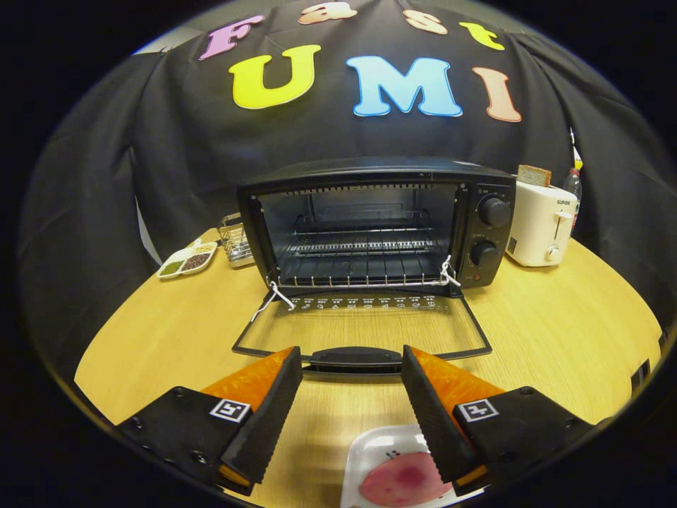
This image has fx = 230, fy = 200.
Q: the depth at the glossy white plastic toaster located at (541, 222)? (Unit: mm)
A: 257
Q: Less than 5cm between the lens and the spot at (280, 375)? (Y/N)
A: N
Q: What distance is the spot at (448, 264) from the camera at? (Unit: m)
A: 0.262
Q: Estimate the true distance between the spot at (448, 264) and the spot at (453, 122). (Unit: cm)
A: 60.5
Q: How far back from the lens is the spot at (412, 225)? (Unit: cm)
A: 43.5
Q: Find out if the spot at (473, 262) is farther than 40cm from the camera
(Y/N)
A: N
